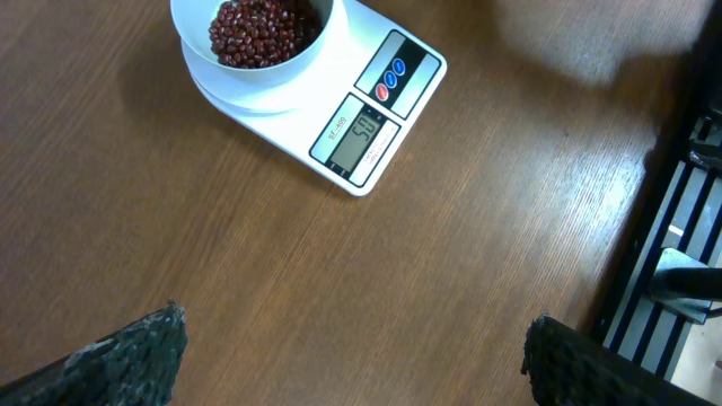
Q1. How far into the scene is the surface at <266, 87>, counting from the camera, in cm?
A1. 30 cm

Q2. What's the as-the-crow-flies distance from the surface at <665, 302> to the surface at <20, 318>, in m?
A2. 0.54 m

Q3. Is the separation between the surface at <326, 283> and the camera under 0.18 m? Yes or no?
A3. No

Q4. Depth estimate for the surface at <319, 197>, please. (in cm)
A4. 33 cm

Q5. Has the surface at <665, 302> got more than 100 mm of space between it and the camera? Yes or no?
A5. Yes

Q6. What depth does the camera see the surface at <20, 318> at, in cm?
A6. 31 cm

